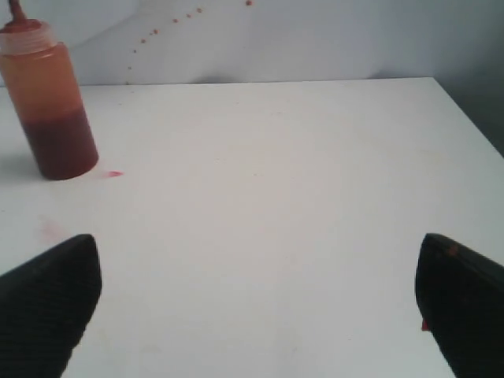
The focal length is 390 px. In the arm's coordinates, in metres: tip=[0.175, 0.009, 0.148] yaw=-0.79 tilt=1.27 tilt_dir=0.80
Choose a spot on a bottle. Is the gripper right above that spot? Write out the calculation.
Bottle: pixel (48, 99)
Spot straight below the gripper: below the image
Error right in the image: about -0.221 m
Error up in the image: about 0.307 m
Image right, in the arm's axes = (cos(yaw), sin(yaw)) = (cos(-0.79), sin(-0.79)) = (0.704, -0.710)
Image up, in the arm's axes = (-sin(yaw), cos(yaw)) = (0.710, 0.704)
Move = error right * image right + error up * image up = -0.221 * (0.704, -0.710) + 0.307 * (0.710, 0.704) = (0.062, 0.373) m
New position = tip + move = (0.175, 0.009) + (0.062, 0.373) = (0.237, 0.382) m
Distance to move = sqrt(0.062^2 + 0.373^2) = 0.378 m
Lined up (within 0.02 m)? 0.378 >= 0.02, so no
